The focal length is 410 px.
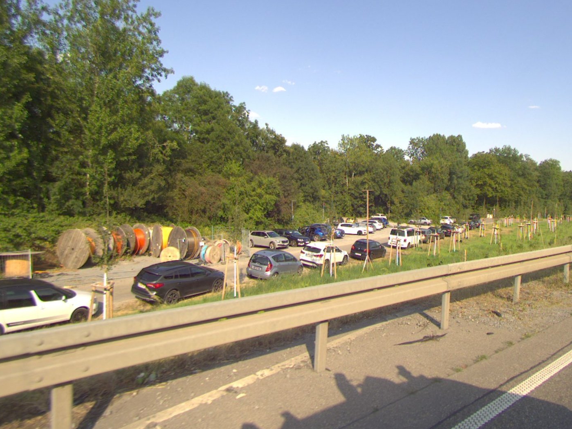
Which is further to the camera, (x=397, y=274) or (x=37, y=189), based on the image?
(x=37, y=189)

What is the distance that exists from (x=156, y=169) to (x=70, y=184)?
626 centimetres

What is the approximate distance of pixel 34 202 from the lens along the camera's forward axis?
30.1 m

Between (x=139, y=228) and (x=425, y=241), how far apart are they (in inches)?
1169

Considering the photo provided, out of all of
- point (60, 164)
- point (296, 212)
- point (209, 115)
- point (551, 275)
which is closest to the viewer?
point (551, 275)

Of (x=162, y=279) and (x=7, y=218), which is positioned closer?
(x=162, y=279)

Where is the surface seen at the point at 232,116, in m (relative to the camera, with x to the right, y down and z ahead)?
(-6.81, -12.19, 53.03)

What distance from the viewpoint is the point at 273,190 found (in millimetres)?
45351

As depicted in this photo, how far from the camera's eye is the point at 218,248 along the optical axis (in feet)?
93.2

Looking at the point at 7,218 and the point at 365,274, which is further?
the point at 7,218

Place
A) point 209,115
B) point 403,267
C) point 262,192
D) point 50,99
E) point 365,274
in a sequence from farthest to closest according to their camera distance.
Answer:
point 209,115 → point 262,192 → point 50,99 → point 403,267 → point 365,274

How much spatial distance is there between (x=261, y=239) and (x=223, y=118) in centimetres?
1869

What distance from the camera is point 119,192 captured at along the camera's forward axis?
30692 mm

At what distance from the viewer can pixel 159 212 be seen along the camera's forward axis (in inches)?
1546

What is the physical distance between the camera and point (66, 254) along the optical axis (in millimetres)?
26027

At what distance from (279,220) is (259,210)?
911cm

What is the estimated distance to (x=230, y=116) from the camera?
53.1 metres

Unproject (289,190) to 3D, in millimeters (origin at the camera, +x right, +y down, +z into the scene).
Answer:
(564, -2978, 53217)

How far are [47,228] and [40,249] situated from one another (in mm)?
1287

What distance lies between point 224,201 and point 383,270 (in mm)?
20315

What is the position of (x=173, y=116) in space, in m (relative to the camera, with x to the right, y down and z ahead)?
(-14.04, -11.93, 52.31)

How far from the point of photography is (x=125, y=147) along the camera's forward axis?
30.9 meters

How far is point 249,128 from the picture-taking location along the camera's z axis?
61.6 metres
